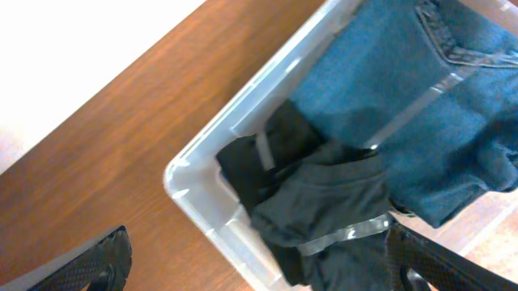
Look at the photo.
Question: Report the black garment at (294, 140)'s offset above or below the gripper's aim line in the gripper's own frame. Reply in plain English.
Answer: The up/down move of the end effector in its own frame that lines it up with the black garment at (294, 140) is 0.060 meters down.

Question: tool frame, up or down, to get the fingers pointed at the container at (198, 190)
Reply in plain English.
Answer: In the gripper frame, the vertical direction toward the container at (198, 190) is down.

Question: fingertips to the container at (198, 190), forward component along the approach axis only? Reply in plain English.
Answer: Counting only the direction the gripper points, the container at (198, 190) is ahead of the jaw tips by 0.213 meters.

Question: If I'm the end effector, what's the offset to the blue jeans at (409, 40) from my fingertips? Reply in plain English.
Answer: To land the fingertips on the blue jeans at (409, 40), translate the gripper 0.157 meters right, 0.052 meters up and 0.225 meters forward.

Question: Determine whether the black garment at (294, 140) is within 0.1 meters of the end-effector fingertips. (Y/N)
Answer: N

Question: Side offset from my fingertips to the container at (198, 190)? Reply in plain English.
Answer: The lateral shift required before the jaws line up with the container at (198, 190) is 0.080 meters left.

